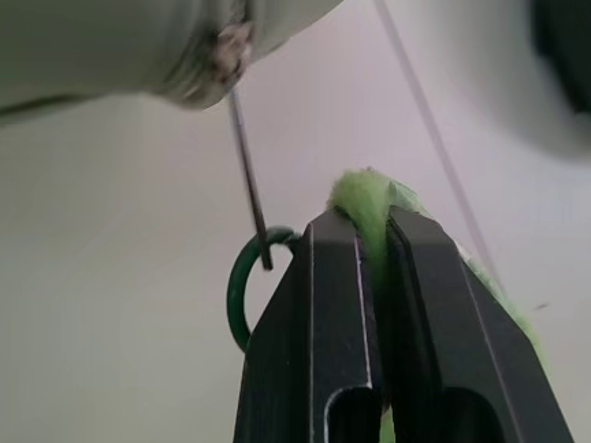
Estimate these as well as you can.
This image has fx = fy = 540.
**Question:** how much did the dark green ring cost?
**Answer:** i can't tell its price from a photo.

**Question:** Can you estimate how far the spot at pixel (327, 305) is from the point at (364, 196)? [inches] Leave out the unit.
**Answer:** 1.1

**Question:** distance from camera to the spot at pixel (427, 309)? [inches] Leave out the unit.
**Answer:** 2.6

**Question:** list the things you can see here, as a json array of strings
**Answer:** ["dark gripper jaws", "soft light green item", "dark green ring", "thin metal rod", "blurry whitish object", "pale surface", "dark object in the top right corner"]

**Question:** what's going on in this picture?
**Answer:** dark gripper jaws close around something soft and light green above a pale surface, with a dark green ring, a thin metal rod and a blurry whitish object nearby.

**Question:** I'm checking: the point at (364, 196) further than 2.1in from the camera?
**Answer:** Yep

